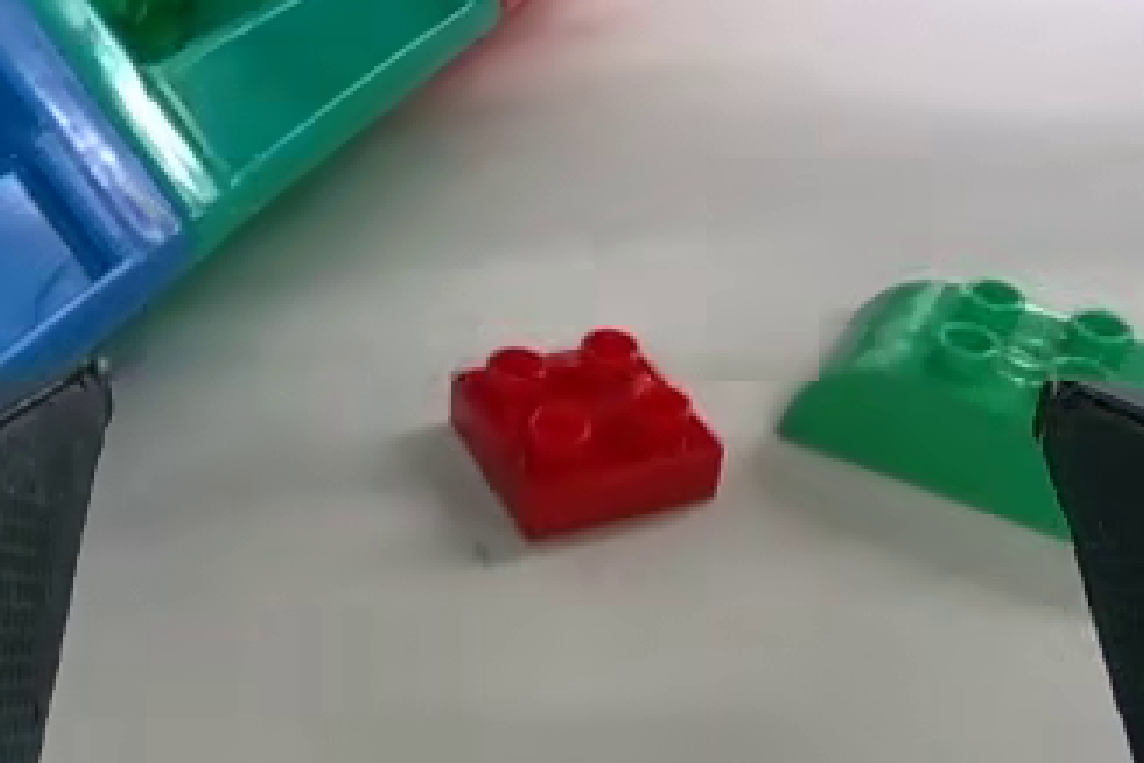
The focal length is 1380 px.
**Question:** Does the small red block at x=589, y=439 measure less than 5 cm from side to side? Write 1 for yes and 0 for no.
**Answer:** 1

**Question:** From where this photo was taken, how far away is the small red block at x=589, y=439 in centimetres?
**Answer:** 22.6

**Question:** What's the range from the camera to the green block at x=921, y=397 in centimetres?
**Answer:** 23.0

